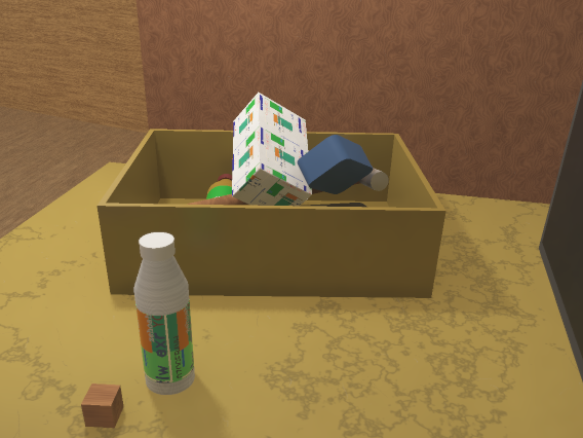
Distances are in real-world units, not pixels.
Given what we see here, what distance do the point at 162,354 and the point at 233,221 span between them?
0.627ft

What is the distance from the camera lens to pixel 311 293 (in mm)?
700

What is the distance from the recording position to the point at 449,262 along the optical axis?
789 mm

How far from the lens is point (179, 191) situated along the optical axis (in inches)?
37.55

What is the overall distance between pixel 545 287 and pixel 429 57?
0.568 meters

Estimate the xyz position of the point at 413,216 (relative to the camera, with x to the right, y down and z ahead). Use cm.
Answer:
(14.1, -0.3, 65.7)

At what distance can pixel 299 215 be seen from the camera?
0.654 m

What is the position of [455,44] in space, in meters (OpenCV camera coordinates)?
(0.315, -0.335, 1.111)

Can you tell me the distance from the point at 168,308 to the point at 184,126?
2.799 feet

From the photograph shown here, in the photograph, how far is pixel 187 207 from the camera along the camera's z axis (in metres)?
0.647

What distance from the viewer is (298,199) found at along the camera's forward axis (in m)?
0.757

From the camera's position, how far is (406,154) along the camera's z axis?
2.727 ft

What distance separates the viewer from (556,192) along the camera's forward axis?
1.669 ft

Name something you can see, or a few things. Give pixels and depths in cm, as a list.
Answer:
- cube (103,405): 48.9 cm
- bottle (163,317): 50.1 cm
- tray (335,165): 70.6 cm
- box (269,155): 73.8 cm
